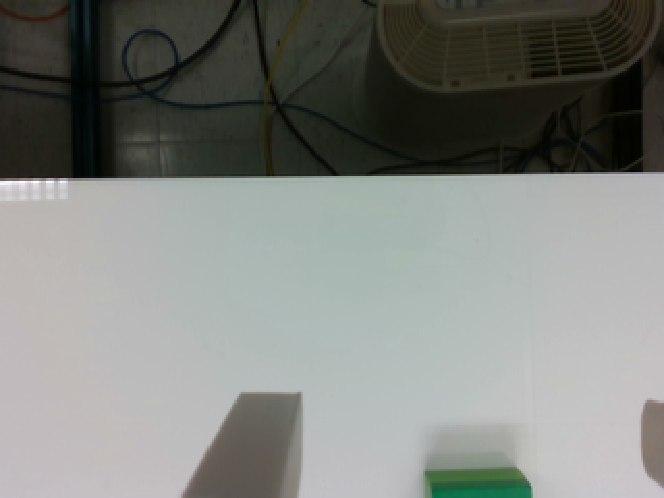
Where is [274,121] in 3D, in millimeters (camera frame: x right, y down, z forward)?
(-126, -271, 1368)

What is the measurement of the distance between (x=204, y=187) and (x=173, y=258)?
0.049 meters

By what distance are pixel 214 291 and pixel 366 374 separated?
11.1 cm

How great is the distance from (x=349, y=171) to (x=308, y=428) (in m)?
0.999

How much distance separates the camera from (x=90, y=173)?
1.336m

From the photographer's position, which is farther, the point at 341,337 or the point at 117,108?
the point at 117,108

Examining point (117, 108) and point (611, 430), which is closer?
point (611, 430)

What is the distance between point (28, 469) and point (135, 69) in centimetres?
111.2

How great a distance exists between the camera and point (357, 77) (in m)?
1.357

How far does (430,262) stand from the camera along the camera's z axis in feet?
1.339

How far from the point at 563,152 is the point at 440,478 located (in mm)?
1120

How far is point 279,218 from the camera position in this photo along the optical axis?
0.407 meters

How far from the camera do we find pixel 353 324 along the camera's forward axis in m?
0.409

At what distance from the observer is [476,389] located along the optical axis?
1.345 feet

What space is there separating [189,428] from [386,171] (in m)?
1.020

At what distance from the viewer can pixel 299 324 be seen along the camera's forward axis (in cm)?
40.8

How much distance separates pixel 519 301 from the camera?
1.341 ft

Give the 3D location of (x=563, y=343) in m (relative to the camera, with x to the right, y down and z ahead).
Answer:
(0.147, 0.061, 0.409)

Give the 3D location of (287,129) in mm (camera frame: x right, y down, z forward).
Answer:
(-99, -254, 1368)

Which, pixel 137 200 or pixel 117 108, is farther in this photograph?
pixel 117 108

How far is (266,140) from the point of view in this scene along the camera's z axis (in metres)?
1.361
